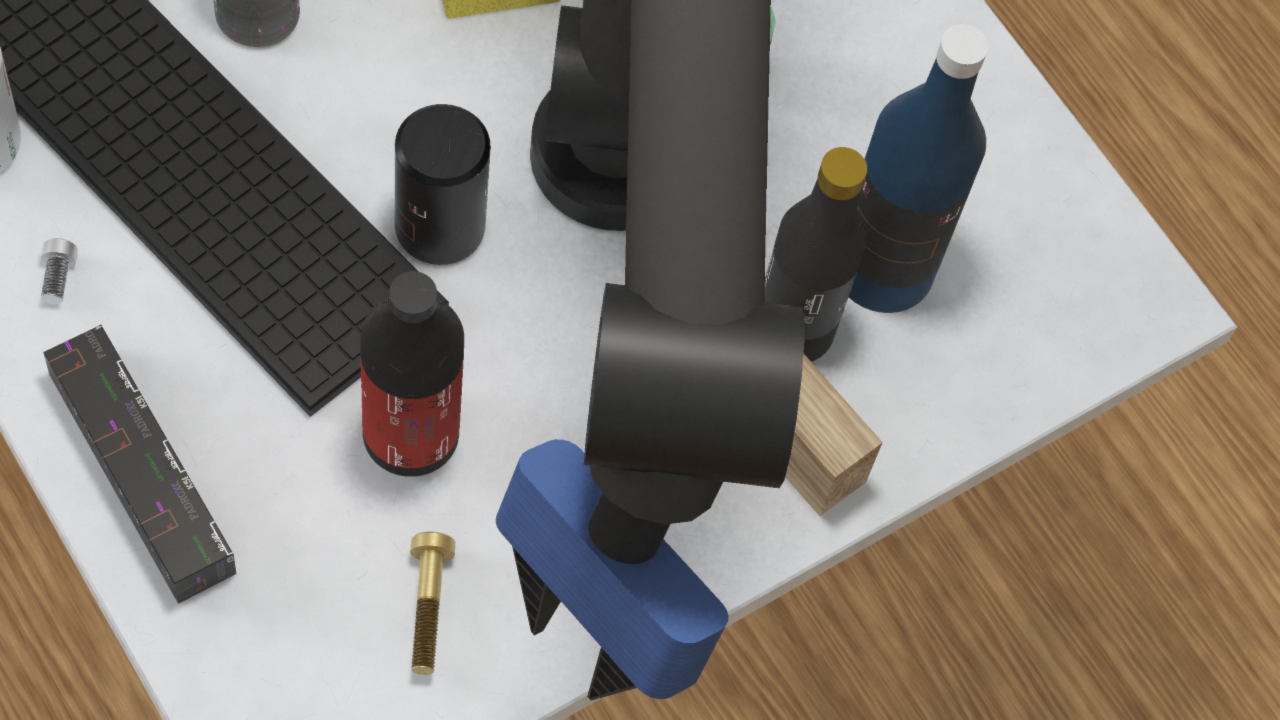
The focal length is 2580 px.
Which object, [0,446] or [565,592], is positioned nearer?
[565,592]

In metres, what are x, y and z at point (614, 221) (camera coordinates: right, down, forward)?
(-0.019, -0.101, 1.880)

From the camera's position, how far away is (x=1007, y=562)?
104.18 inches

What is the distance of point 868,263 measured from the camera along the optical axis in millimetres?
1834

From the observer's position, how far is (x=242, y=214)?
1861mm

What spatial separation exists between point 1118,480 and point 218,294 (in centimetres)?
119.3

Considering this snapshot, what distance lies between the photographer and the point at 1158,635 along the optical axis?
8.613 feet

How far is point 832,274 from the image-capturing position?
1739mm

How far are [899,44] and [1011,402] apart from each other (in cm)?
30.9

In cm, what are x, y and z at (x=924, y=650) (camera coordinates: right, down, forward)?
(28.6, 29.2, 259.6)

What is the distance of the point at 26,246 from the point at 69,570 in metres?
0.772

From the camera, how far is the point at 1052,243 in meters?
1.925

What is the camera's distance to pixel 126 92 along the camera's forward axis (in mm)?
1897

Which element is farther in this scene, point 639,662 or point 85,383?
point 85,383

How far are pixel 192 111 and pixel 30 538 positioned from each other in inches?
32.05

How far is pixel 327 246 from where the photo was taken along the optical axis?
185.2 cm

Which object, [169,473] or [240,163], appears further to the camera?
[240,163]
